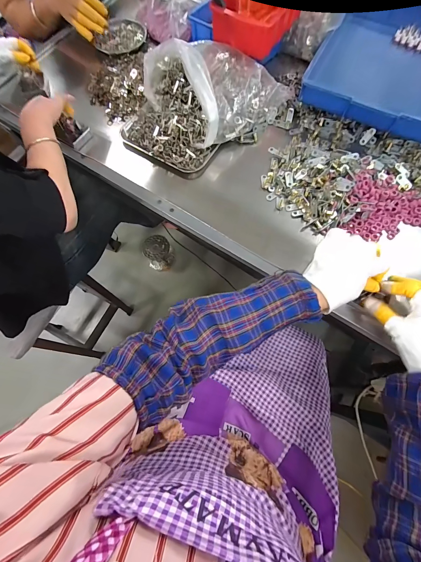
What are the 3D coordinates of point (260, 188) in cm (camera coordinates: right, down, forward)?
(9.7, -17.7, 51.2)

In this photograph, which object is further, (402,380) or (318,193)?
(318,193)

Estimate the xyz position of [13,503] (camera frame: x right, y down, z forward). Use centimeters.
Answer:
(-11.7, 13.1, 15.7)

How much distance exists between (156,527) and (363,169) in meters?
0.584

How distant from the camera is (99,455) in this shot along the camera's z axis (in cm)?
21.5

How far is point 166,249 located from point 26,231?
0.779 metres

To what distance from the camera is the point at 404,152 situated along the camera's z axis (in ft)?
1.687

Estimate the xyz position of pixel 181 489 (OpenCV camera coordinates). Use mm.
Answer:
(-24, 175, 223)

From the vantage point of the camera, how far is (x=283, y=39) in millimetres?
631

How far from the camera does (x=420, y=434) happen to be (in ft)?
1.012

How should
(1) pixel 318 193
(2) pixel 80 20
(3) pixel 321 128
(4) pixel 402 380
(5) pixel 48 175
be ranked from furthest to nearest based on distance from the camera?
1. (2) pixel 80 20
2. (3) pixel 321 128
3. (1) pixel 318 193
4. (5) pixel 48 175
5. (4) pixel 402 380

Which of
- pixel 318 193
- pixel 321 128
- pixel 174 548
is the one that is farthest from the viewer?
pixel 321 128

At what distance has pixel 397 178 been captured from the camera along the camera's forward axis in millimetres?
480

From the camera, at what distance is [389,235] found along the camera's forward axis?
18.26 inches

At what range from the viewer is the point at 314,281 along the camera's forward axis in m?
0.344

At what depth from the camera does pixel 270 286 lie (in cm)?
34.2

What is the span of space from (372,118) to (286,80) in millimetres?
223

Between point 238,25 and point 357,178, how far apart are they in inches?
15.06

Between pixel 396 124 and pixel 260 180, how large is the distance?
0.264 m

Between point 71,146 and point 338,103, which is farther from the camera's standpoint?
point 71,146

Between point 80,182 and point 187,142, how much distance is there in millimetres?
305

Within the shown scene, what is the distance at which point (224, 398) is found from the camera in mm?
494
